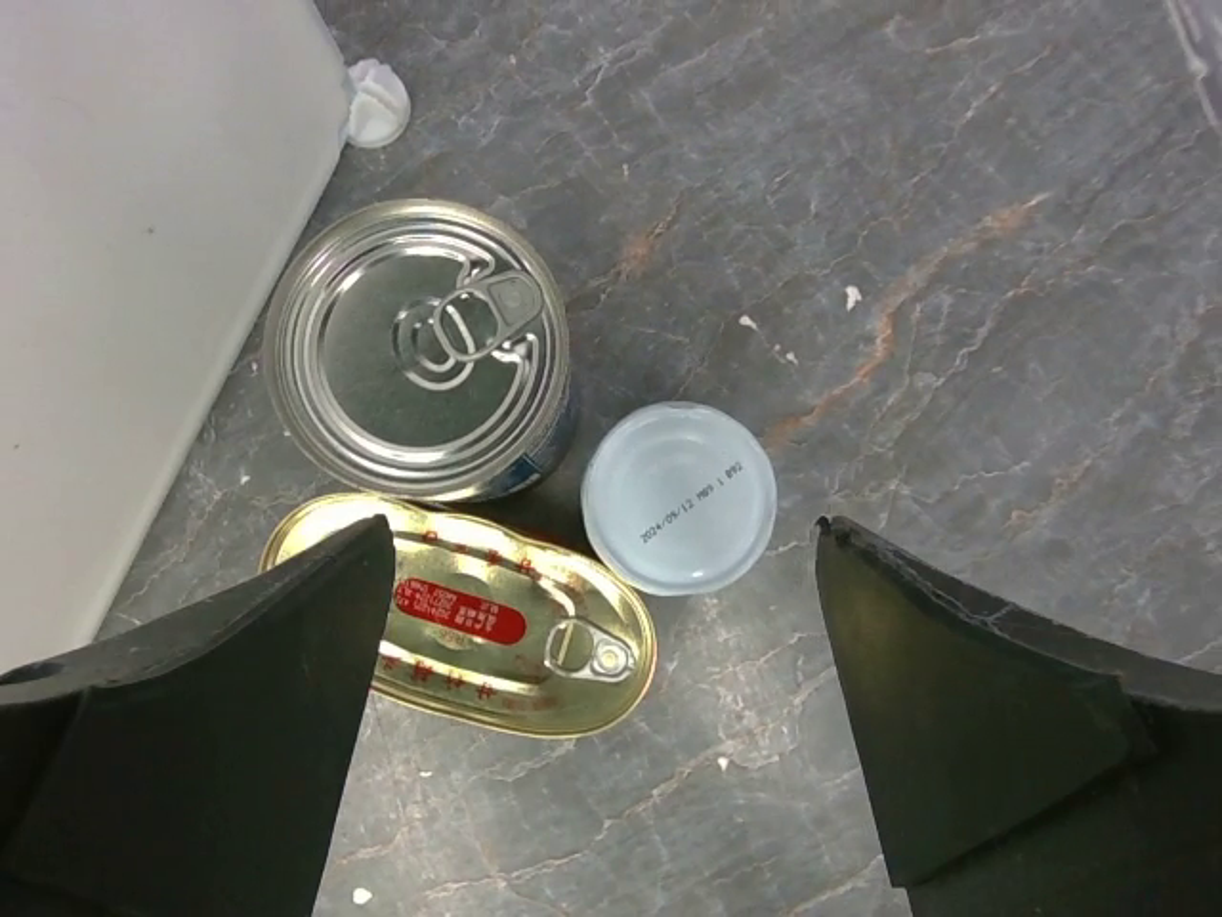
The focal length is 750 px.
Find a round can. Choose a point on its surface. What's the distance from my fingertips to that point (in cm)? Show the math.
Where the fingertips would meet: pixel (601, 545), depth ≈ 14.9 cm
Round can: pixel (417, 335), depth ≈ 21.2 cm
Ahead = object depth − fingertip depth = 21.2 − 14.9 = 6.3 cm
Right of the fingertips ≈ -5.3 cm
Down from the fingertips ≈ -5.3 cm
Distance = √(ahead² + right² + down²) = √(6.3² + (-5.3)² + (-5.3)²) = 9.8 cm
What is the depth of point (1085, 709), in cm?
6.6
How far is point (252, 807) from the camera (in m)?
0.09
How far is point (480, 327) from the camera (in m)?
0.21
